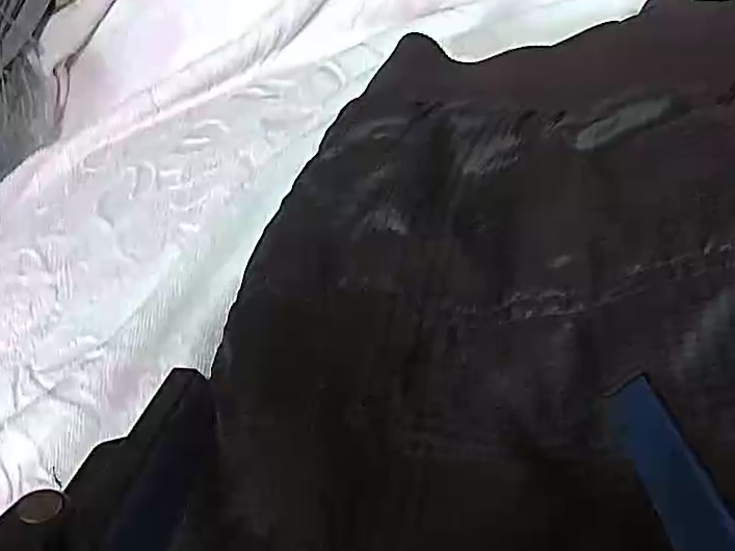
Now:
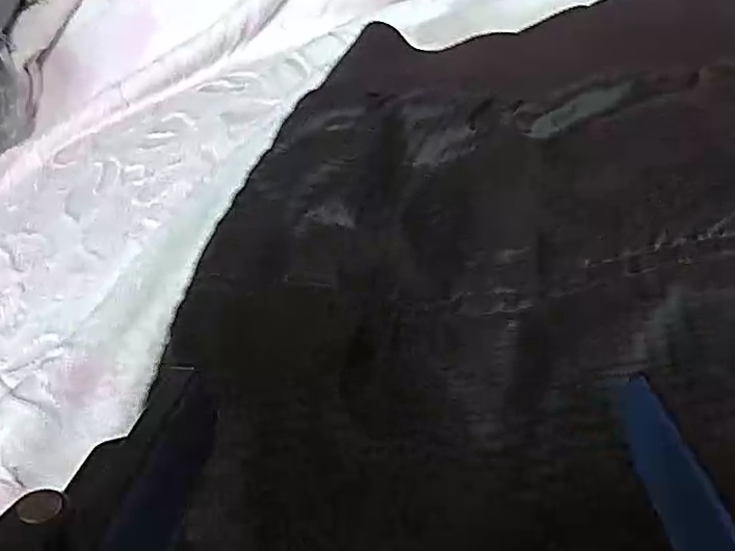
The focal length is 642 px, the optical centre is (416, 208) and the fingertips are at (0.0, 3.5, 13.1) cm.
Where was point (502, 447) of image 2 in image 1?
[549, 447]
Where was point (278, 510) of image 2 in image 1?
[341, 506]
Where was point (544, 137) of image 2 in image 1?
[589, 148]
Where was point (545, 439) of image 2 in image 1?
[590, 440]
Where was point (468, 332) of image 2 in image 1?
[519, 336]
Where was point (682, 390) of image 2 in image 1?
[716, 392]
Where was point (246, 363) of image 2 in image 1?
[303, 366]
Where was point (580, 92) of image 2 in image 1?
[622, 104]
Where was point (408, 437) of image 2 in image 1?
[458, 438]
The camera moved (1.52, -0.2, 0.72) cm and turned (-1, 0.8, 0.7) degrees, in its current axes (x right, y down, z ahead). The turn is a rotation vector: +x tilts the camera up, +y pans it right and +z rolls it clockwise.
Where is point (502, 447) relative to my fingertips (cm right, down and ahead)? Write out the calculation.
Match in image 1: (549, 447)
Lens distortion: too large to triangulate
Depth ≈ 15.6 cm
Right of the camera ≈ 2.2 cm
Down from the camera ≈ 6.2 cm
From the fingertips = (right, down, depth) - fingertips = (2.2, 6.2, 15.6) - (0.0, 3.5, 13.1) = (2.2, 2.7, 2.5) cm
If I closed now, would that point be between the fingertips? no
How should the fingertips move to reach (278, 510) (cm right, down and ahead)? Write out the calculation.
Match in image 1: (341, 506)
Lens distortion: too large to triangulate
Depth ≈ 15.8 cm
Right of the camera ≈ -3.8 cm
Down from the camera ≈ 8.2 cm
From the fingertips = (right, down, depth) - fingertips = (-3.8, 8.2, 15.8) - (0.0, 3.5, 13.1) = (-3.8, 4.7, 2.7) cm
If I closed now, would that point be between the fingertips? no
